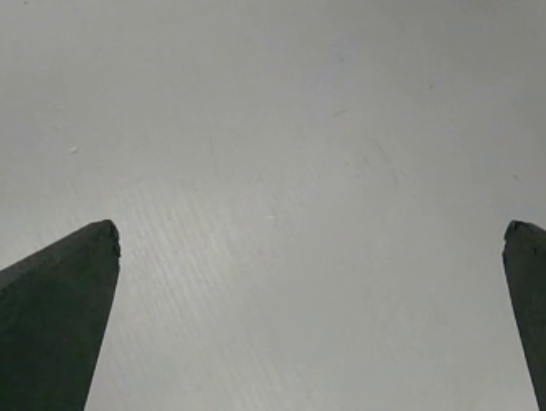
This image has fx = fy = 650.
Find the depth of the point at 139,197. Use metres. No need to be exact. Around 0.36 metres.
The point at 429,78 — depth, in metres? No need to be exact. Approximately 0.46 metres.
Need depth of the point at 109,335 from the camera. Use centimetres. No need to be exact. Looks like 34 centimetres.
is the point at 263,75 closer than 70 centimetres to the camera Yes.
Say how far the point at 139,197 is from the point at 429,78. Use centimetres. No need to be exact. Roughly 23 centimetres.
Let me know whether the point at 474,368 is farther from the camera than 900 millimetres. No.
